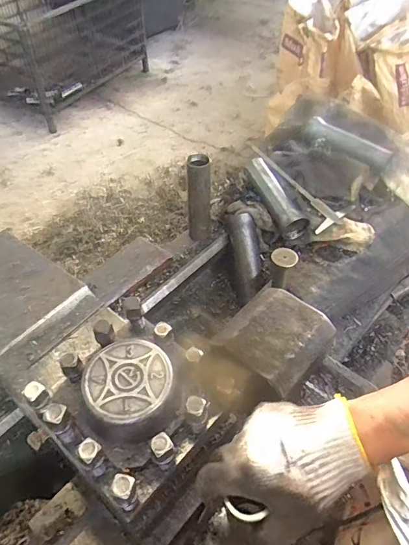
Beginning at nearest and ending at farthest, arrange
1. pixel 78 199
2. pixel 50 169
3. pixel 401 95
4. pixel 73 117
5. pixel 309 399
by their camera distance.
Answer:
pixel 309 399, pixel 401 95, pixel 78 199, pixel 50 169, pixel 73 117

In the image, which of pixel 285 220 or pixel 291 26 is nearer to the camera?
pixel 285 220

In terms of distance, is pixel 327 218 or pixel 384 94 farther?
pixel 384 94

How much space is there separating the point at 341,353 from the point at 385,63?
4.751 ft

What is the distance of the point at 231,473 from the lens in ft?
1.10

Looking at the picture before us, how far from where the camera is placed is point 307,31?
70.68 inches

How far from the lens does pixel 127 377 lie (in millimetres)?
381

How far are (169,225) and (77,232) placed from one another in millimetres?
425

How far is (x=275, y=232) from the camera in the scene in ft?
2.67

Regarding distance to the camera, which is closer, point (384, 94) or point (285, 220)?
point (285, 220)

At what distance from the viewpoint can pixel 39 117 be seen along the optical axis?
8.178 feet

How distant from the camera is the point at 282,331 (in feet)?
1.82

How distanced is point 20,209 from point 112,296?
164.9 cm

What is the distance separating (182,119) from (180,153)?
1.244ft

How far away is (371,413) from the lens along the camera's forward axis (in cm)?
33.9

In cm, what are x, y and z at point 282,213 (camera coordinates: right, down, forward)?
(14.7, -11.2, 78.4)

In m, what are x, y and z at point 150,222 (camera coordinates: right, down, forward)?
(-0.212, -0.194, 1.626)

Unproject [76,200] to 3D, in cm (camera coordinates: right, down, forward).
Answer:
(-63.4, -35.5, 205.9)

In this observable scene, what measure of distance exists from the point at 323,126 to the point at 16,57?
2129mm

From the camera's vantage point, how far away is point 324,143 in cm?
86.3

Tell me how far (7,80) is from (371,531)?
8.945 feet

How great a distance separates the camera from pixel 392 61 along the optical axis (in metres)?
1.68

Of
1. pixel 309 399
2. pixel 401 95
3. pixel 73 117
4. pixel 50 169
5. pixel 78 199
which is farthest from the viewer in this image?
pixel 73 117
